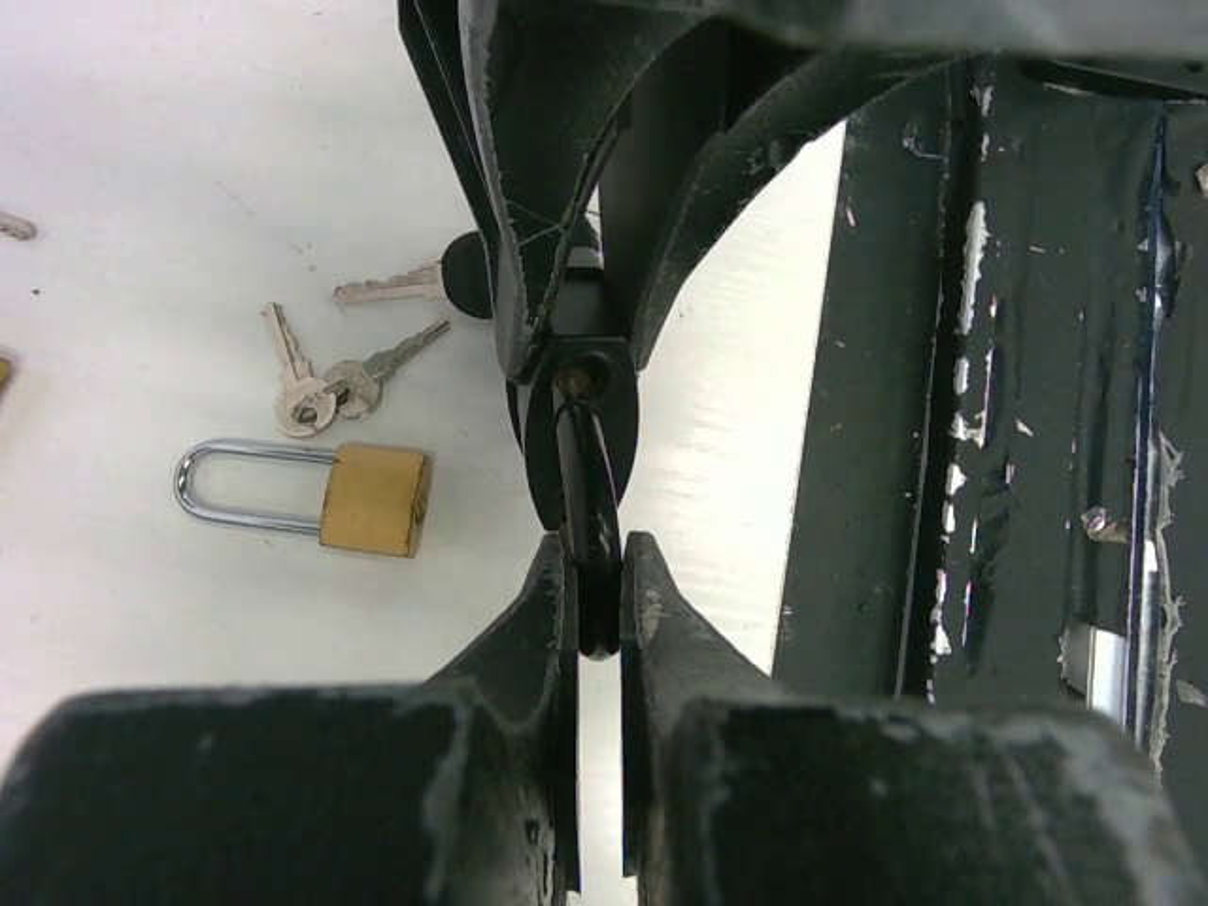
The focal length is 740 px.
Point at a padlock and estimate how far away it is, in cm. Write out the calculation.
Location: (374, 501)
Edges: (177, 475), (426, 505)
Size in the image = √((426 − 177)² + (505 − 475)²) = 251 px
Physical size ≈ 7.4 cm
Distance = focal length × physical size ÷ size in the image = 740 × 7.4 ÷ 251 = 21.8 cm
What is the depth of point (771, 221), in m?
0.242
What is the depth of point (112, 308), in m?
0.226
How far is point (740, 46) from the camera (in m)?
0.099
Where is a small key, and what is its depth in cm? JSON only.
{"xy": [304, 404], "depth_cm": 21.9}
